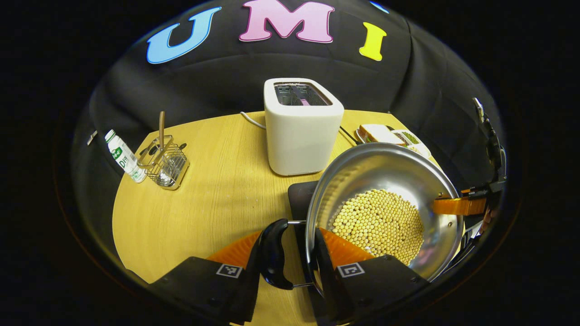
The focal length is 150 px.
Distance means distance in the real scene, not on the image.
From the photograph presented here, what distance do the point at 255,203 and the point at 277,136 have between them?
0.485 feet

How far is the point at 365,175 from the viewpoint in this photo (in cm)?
20.0

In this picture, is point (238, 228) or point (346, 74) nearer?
point (238, 228)

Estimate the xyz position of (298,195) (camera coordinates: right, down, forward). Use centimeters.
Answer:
(1.4, 5.1, 22.0)

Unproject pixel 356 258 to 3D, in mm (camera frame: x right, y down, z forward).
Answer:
(45, 71, 71)

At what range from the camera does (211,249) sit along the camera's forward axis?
7.51 inches

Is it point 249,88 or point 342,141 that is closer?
point 342,141

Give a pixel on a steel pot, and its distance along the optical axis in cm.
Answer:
(385, 199), 19.5 cm

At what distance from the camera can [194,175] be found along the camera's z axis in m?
0.30

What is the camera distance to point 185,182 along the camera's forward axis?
0.928 ft

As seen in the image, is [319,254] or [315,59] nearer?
[319,254]

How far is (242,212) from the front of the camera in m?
0.25

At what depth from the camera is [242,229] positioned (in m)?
0.23

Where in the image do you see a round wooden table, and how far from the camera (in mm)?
[217, 194], 270 mm

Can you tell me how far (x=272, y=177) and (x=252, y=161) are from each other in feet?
0.23

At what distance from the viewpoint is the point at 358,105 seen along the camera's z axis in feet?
2.14

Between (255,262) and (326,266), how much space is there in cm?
4.7

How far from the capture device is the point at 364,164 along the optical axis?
18.7 cm

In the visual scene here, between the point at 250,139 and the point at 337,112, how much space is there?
26.5cm
